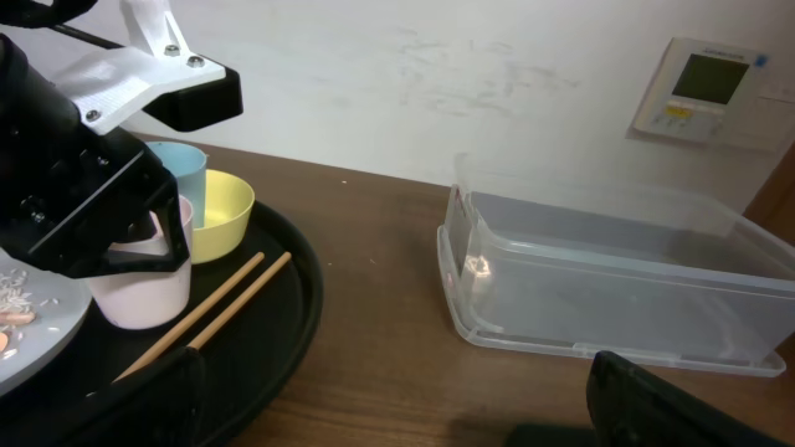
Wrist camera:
The bowl located at (230, 193) lies to the gripper's left.
The arm's lateral step to align the jaws with the blue cup located at (183, 159) is 19 cm to the left.
Seen from the wrist camera, the tray located at (252, 354) is offset from the fingertips by 10 cm to the left.
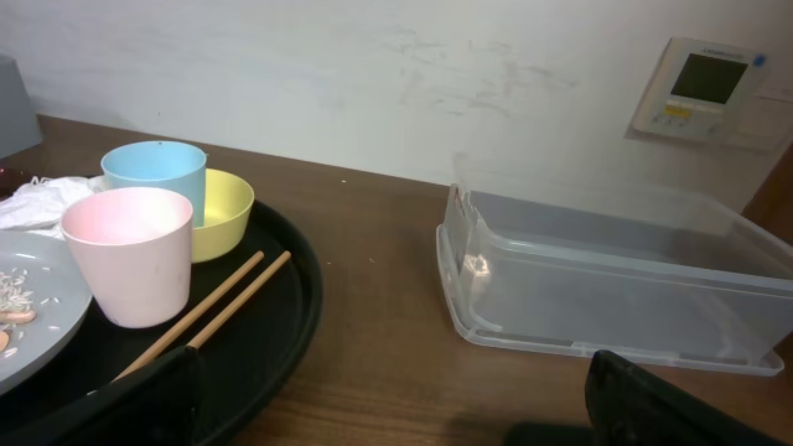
The white napkin located at (34, 208) lies to the gripper's left.
The arm's lateral step to align the jaws with the blue cup located at (164, 165) is 21 cm to the left.
Seen from the wrist camera, the plate located at (37, 254) is offset from the fingertips by 29 cm to the left.
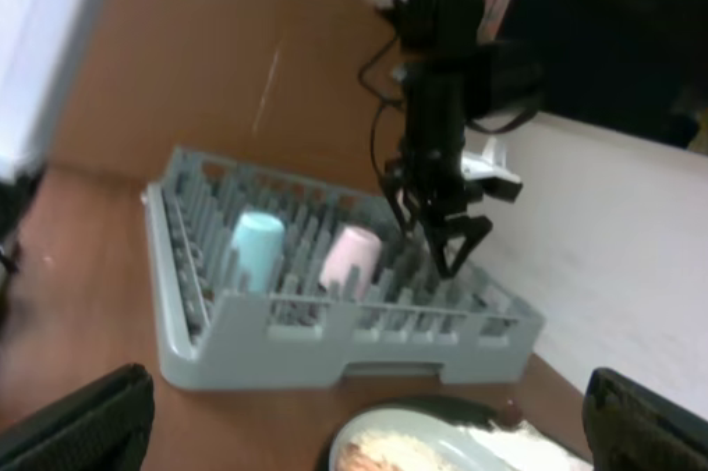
The plate located at (409, 424) lies to the gripper's right.
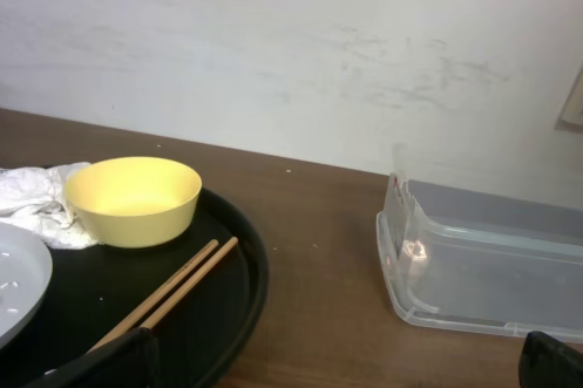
The bowl located at (133, 194) lies to the gripper's left.
